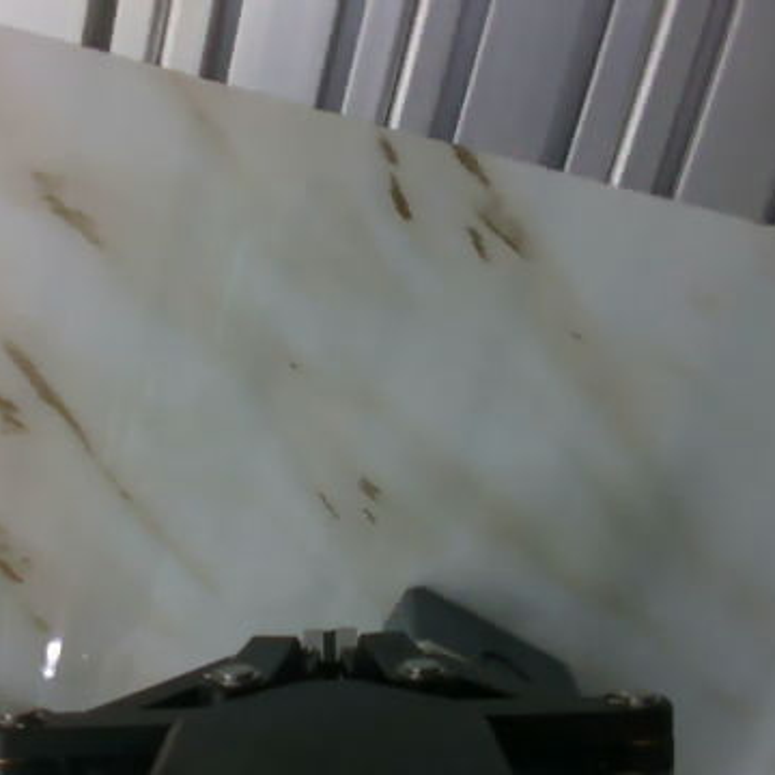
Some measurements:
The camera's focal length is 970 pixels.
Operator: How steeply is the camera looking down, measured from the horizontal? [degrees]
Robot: 76
